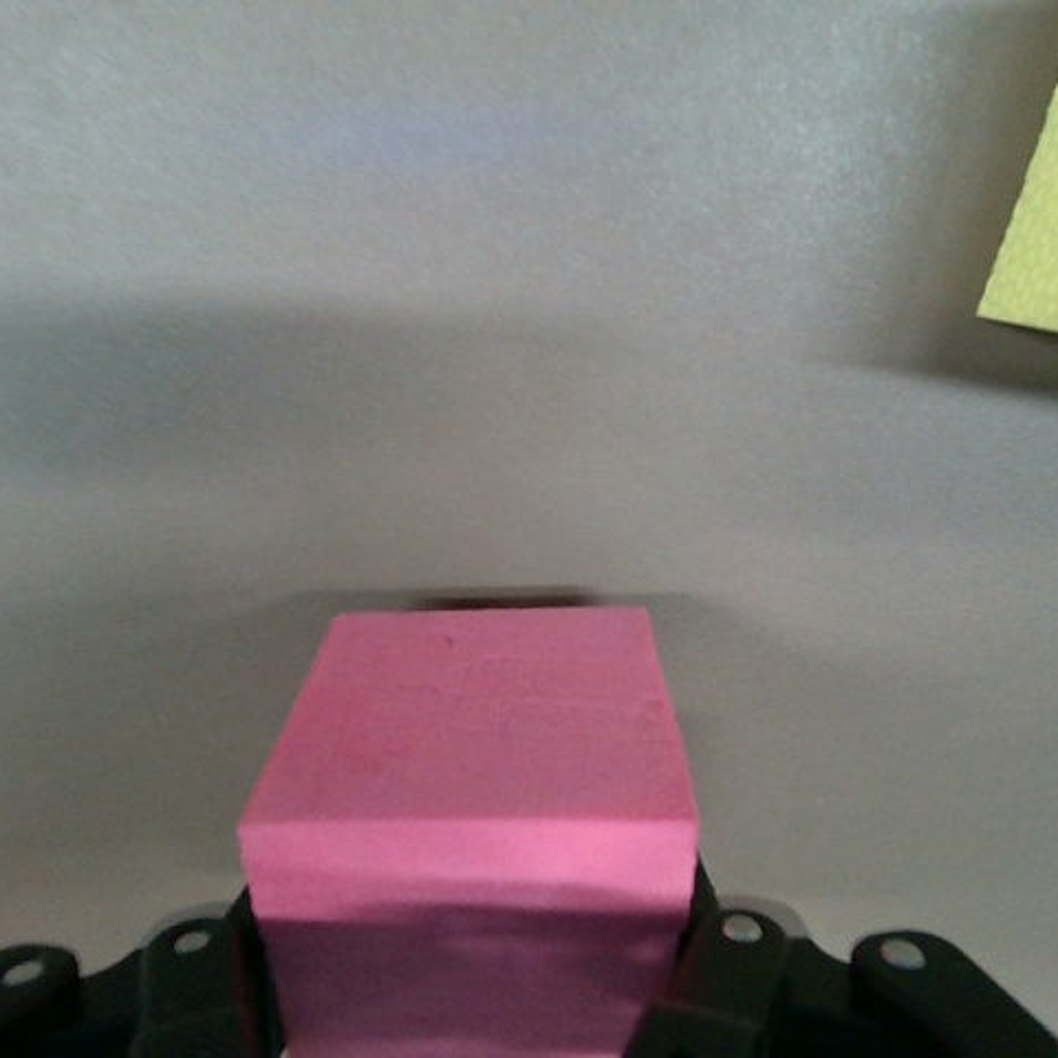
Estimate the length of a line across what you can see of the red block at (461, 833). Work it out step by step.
Real size ≈ 5.8 cm
Edges: (241, 833), (695, 833)
Size in pixels = 695 - 241 = 454 px
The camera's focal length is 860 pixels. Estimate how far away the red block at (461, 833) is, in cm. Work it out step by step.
Depth = focal length · real size / size in pixels = 860 · 5.8 / 454 = 11.0 cm
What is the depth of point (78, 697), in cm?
19.1
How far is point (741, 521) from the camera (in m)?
0.176
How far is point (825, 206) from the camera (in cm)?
15.7
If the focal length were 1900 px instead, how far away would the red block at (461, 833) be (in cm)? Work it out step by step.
Depth = focal length · real size / size in pixels = 1900 · 5.8 / 454 = 24.3 cm
